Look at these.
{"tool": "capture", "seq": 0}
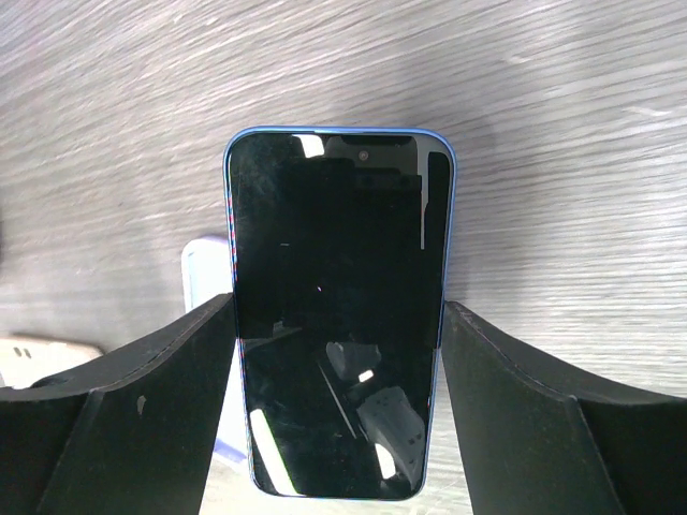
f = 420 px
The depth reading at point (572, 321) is 16.9 cm.
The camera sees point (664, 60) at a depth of 13.5 cm.
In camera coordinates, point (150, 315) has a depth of 28.6 cm.
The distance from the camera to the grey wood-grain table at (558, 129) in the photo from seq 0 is 15.3 cm.
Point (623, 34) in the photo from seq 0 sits 13.8 cm from the camera.
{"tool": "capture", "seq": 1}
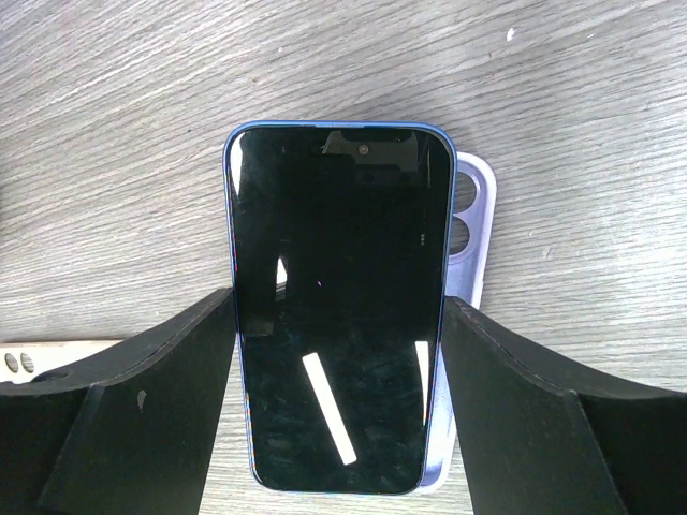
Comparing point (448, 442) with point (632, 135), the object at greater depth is point (448, 442).
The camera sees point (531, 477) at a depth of 7.8 cm.
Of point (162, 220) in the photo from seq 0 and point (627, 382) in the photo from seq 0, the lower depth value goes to point (627, 382) in the photo from seq 0.
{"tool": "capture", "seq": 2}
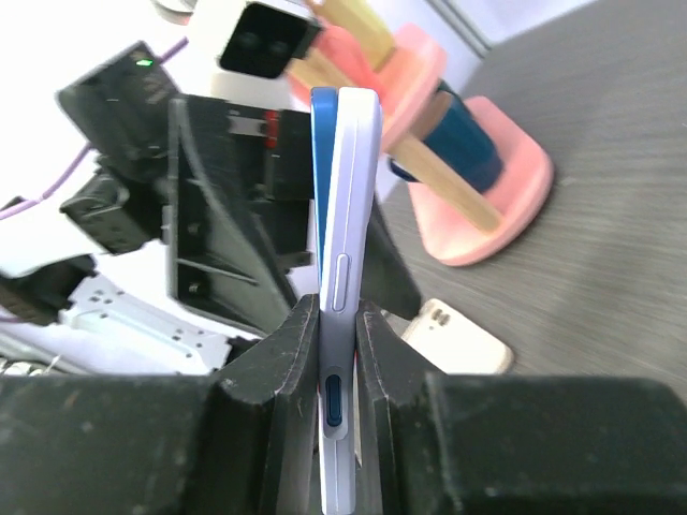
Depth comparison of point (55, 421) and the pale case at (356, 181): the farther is the pale case at (356, 181).
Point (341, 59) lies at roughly 40.9 cm from the camera.
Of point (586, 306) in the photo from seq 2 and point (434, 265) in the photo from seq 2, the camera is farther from point (434, 265) in the photo from seq 2.
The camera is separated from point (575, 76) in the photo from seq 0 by 14.6 cm.
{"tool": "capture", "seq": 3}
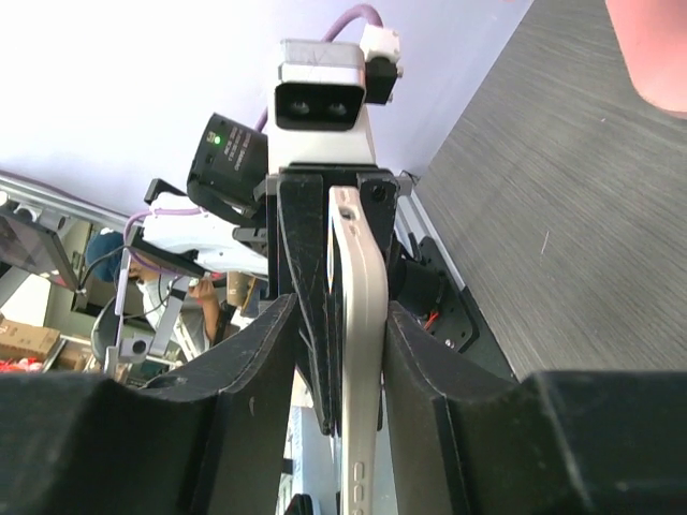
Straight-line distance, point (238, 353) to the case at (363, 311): 3.8 cm.
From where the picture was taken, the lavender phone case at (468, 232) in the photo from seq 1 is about 16.7 cm away.
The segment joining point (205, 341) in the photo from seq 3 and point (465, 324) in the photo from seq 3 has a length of 117.2 cm.
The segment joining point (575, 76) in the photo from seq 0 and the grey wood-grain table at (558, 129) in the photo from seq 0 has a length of 1.8 cm.
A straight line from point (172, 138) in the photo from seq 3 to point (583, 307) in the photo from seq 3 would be 64.4 cm long.
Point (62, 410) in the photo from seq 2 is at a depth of 3.2 cm.
